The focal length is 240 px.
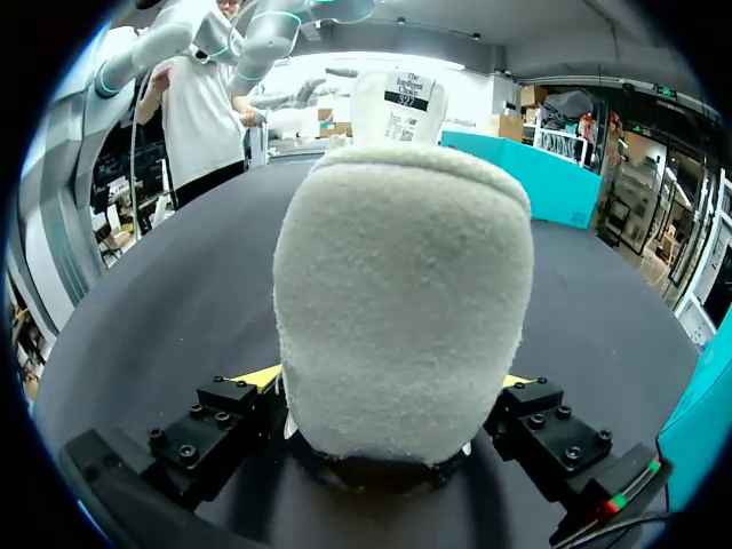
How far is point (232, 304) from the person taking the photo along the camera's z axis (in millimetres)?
168

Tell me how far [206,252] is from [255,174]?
1.768 feet

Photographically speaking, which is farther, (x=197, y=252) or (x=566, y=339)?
(x=197, y=252)

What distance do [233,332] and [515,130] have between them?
3.007m

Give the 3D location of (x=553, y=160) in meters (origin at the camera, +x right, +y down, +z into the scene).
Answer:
(0.317, -0.225, 0.320)

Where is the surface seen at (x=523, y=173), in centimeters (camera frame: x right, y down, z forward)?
(25.0, -19.2, 34.1)

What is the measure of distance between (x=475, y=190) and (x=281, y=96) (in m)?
1.999

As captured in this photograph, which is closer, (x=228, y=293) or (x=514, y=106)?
(x=228, y=293)

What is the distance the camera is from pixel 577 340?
15.2 cm

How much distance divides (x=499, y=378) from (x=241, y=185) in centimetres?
66.7

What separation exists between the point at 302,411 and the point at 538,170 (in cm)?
47.8

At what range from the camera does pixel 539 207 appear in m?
0.382

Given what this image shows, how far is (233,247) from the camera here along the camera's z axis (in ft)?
0.796

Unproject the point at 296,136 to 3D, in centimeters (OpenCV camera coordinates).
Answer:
(-149.2, -253.9, 346.8)

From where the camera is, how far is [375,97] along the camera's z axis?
0.129m

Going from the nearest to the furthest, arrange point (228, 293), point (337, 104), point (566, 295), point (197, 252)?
point (228, 293)
point (566, 295)
point (197, 252)
point (337, 104)

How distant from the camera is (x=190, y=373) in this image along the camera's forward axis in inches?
4.39

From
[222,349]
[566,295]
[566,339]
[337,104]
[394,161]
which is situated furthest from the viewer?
[337,104]

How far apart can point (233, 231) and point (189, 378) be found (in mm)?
228

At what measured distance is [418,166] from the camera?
0.045 metres

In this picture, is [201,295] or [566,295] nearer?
[201,295]

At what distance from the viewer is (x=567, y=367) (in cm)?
13.1

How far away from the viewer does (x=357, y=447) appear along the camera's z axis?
0.055 meters
